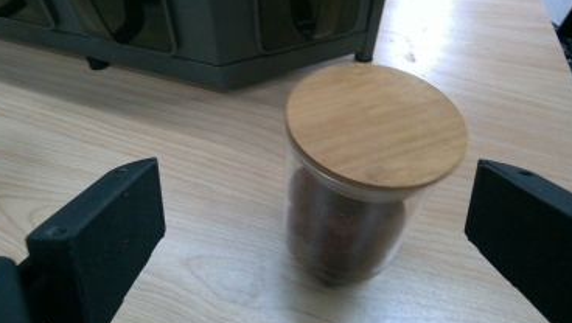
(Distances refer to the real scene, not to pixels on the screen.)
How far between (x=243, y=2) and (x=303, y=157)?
124 mm

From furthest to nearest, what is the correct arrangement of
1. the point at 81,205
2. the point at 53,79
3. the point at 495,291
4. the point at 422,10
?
1. the point at 422,10
2. the point at 53,79
3. the point at 495,291
4. the point at 81,205

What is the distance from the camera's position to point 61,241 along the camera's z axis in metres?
0.058

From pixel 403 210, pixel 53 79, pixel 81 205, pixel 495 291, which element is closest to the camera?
pixel 81 205

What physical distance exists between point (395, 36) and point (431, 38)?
32 millimetres

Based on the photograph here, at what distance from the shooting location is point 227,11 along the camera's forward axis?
19.2 centimetres

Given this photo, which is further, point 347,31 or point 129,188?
point 347,31

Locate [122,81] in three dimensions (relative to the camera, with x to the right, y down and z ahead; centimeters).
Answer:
(-12.5, -6.1, 25.5)

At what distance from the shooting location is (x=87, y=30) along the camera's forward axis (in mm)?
233

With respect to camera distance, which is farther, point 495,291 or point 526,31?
point 526,31

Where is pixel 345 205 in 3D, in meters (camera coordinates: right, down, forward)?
(0.020, 0.015, 0.115)

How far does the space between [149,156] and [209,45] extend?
77 millimetres

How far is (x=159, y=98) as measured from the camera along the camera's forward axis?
0.242 metres

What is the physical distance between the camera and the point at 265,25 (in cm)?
20.6

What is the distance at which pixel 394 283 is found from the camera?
0.159m

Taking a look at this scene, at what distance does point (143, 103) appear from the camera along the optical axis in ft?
0.782

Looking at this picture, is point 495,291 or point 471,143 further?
point 471,143

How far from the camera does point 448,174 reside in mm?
107

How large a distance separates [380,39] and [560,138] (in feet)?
0.513

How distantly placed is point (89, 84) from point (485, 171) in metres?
0.265

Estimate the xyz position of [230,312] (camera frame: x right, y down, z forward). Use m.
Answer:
(-0.024, 0.066, 0.149)

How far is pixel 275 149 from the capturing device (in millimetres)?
212

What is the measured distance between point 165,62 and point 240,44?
60 millimetres
